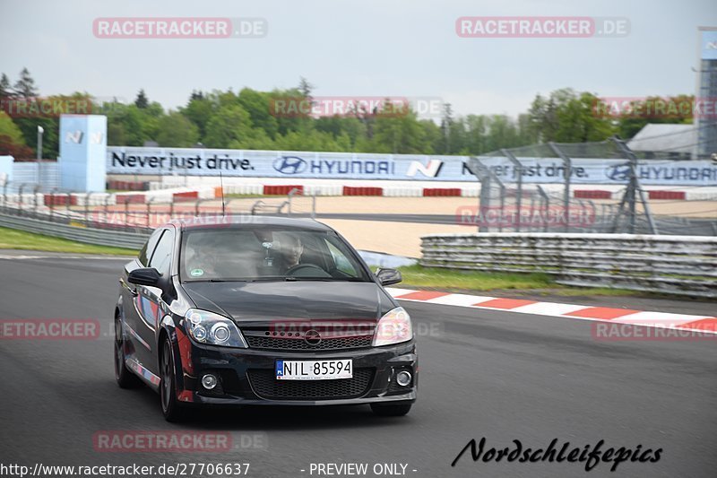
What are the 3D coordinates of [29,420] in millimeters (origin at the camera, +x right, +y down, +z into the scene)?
(-2086, 1147, 6898)

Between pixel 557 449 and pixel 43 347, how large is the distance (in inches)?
250

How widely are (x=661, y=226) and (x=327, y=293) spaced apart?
11.3m

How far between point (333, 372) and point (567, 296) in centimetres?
1043

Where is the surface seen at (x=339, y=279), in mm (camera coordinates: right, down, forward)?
(-130, 273, 7371)

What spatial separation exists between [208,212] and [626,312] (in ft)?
104

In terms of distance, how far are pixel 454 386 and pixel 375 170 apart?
188 feet

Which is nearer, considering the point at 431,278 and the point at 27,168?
the point at 431,278

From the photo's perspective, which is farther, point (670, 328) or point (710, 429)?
point (670, 328)

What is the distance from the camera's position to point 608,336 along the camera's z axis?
1186cm

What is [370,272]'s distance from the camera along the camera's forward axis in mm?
7633

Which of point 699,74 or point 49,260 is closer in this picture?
point 49,260

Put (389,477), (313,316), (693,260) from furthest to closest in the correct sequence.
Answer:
1. (693,260)
2. (313,316)
3. (389,477)

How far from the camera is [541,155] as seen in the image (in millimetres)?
18922

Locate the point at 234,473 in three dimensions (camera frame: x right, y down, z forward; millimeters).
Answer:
(-621, 1169, 5445)

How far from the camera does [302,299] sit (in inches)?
265

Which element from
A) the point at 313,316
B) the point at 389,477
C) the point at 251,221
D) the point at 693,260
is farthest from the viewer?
the point at 693,260

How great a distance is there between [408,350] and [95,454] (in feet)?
6.52

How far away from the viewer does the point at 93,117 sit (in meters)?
61.7

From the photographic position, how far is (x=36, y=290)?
17828mm

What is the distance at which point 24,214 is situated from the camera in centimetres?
4459

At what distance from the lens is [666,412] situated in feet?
24.4

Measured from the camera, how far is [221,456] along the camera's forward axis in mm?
5832
